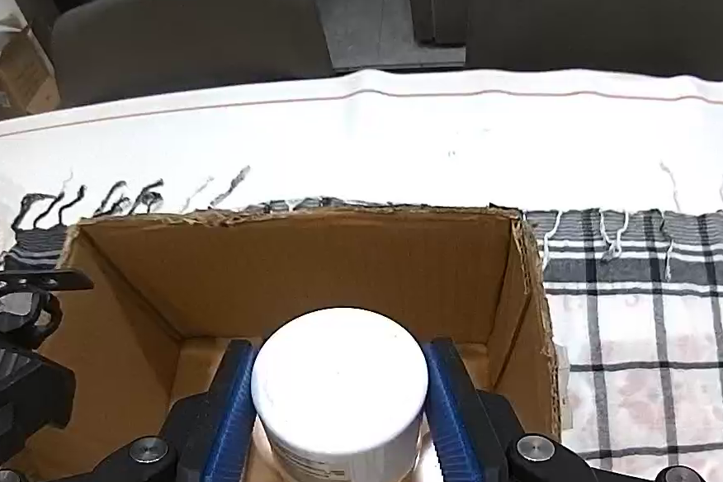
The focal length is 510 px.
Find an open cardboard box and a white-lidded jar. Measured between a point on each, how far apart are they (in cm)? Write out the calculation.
Open cardboard box: at (299, 232), depth ≈ 23.8 cm
White-lidded jar: at (340, 389), depth ≈ 10.6 cm
Gap in the image plane ≈ 3.7 cm
Depth gap = 23.8 − 10.6 = 13.2 cm
Distance = √(gap in the image plane² + depth gap²) = √(3.7² + 13.2²) = 13.7 cm
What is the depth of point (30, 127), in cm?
60.4
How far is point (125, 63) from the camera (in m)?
0.57
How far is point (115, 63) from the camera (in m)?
0.57
